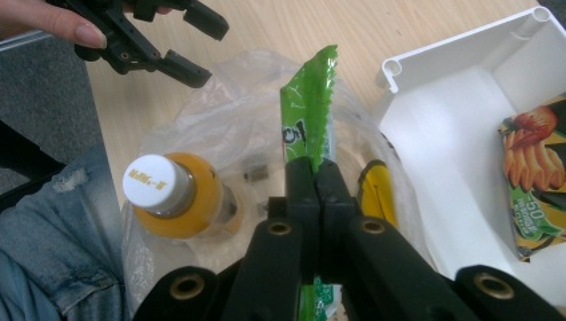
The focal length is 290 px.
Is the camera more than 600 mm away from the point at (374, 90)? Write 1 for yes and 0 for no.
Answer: 0
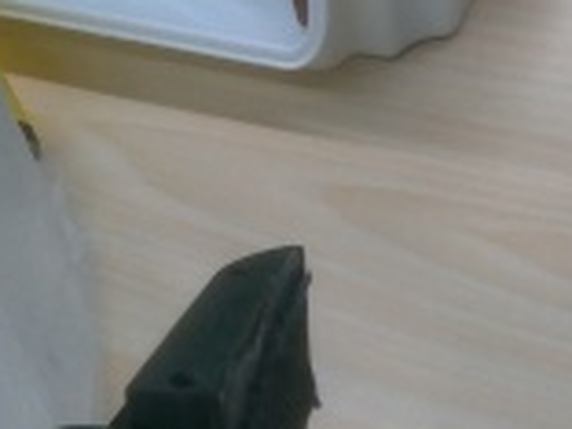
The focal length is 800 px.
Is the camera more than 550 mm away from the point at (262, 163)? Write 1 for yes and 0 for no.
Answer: 0
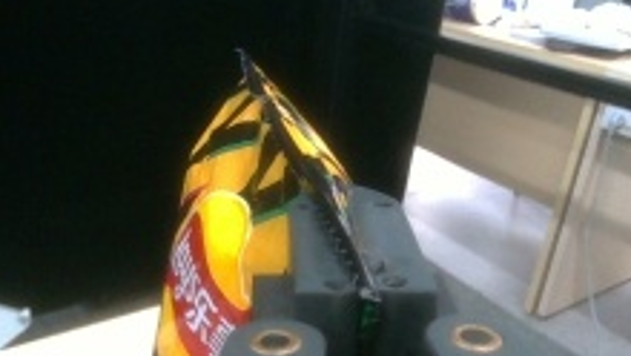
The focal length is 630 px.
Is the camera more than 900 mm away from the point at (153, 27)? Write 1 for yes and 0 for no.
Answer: 1
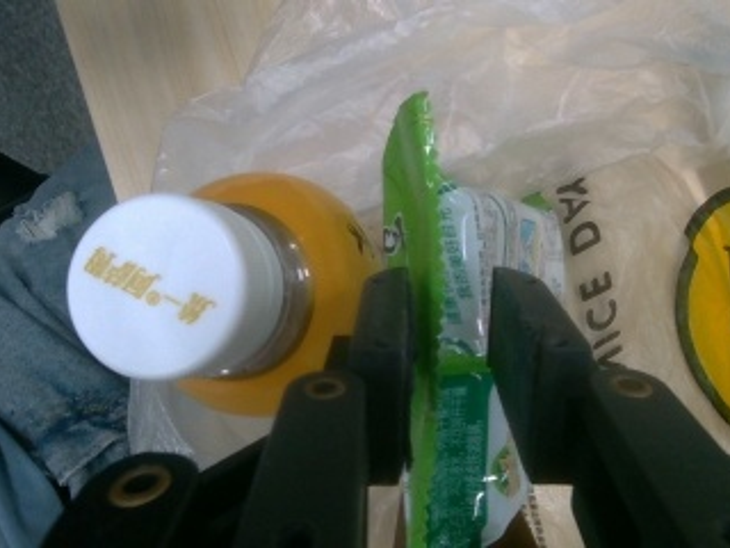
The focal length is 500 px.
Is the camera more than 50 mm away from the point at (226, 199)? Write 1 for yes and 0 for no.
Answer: 1
